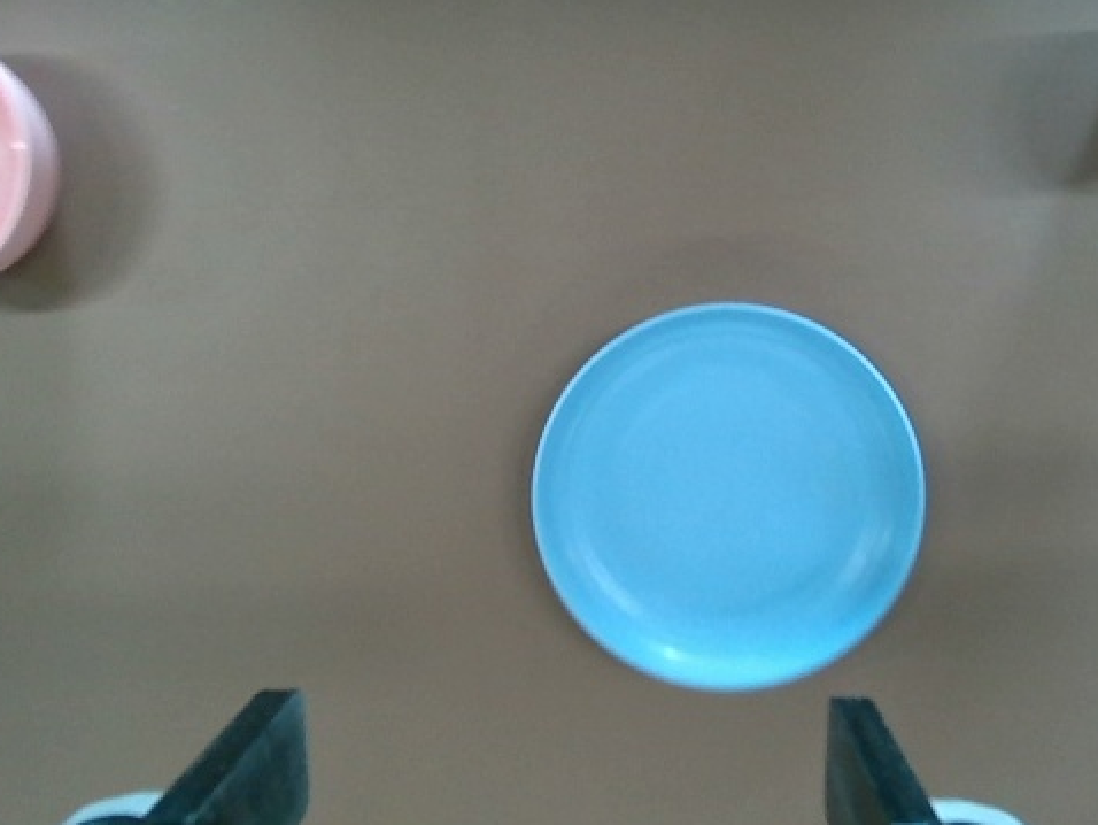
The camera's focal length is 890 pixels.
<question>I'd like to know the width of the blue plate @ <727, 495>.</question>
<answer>Roughly 20.2 cm.</answer>
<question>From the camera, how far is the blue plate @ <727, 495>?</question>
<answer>Roughly 47.3 cm.</answer>
